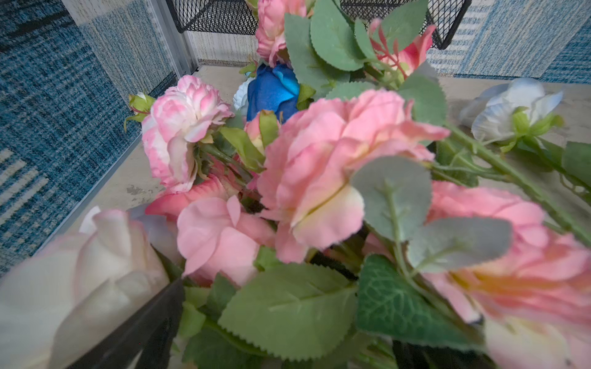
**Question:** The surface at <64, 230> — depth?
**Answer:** About 0.251 metres.

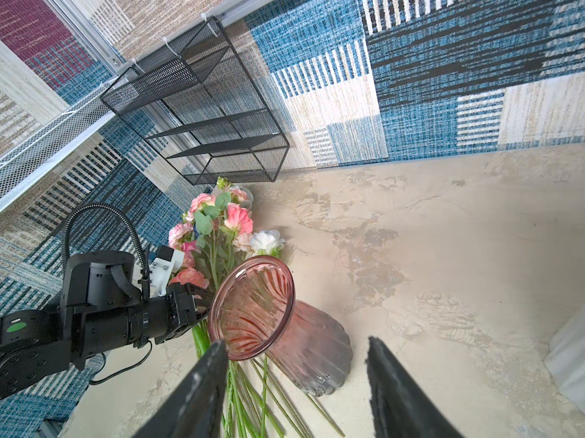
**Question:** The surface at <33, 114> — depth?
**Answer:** About 0.562 metres.

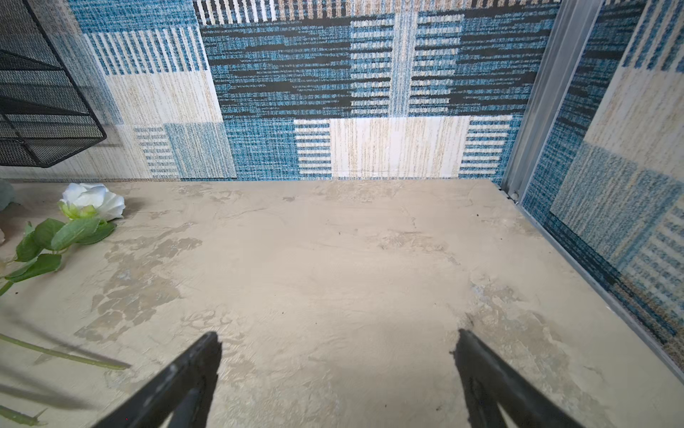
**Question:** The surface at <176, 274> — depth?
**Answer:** About 0.293 metres.

